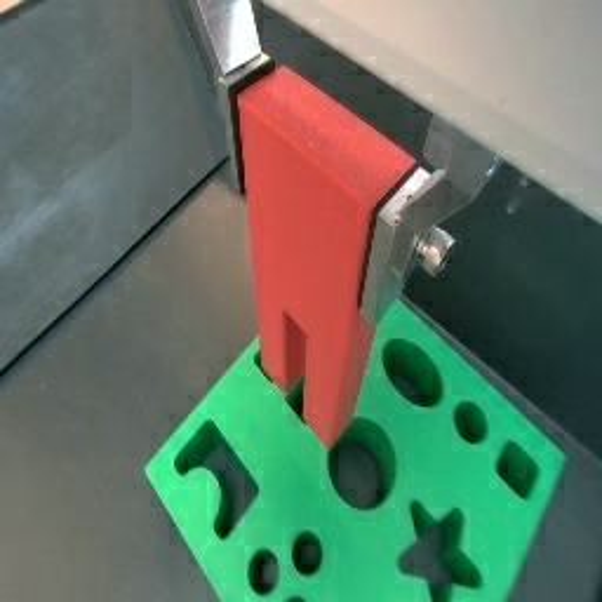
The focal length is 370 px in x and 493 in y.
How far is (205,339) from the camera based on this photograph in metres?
0.381

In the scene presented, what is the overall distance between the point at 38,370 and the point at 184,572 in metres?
0.218

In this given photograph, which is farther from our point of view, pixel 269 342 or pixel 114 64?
pixel 114 64

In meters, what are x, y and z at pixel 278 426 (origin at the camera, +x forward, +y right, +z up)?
(0.292, -0.012, -0.075)

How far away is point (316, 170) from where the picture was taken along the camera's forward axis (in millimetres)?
121

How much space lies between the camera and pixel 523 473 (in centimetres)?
28.6

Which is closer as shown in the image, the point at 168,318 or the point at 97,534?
the point at 97,534

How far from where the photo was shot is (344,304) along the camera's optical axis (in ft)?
0.473

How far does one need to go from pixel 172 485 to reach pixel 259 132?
0.727ft

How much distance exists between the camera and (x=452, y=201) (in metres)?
0.099

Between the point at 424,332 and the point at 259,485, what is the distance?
171 millimetres

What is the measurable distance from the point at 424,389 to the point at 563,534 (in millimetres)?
137

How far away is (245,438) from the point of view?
0.289 m

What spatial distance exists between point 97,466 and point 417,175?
338 millimetres

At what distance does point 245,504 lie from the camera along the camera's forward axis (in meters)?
0.313

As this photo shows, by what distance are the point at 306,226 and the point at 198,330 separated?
272mm

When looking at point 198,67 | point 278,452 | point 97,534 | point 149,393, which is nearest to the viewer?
point 278,452

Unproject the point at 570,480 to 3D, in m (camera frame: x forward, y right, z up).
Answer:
(0.316, 0.240, -0.117)

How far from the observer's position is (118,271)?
41.8 centimetres

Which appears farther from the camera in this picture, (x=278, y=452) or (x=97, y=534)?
(x=97, y=534)

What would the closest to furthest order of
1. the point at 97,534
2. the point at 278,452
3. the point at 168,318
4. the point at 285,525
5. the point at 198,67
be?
the point at 285,525 → the point at 278,452 → the point at 97,534 → the point at 168,318 → the point at 198,67

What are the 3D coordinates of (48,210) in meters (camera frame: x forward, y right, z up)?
(0.384, -0.260, 0.072)

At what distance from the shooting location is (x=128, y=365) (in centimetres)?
37.0
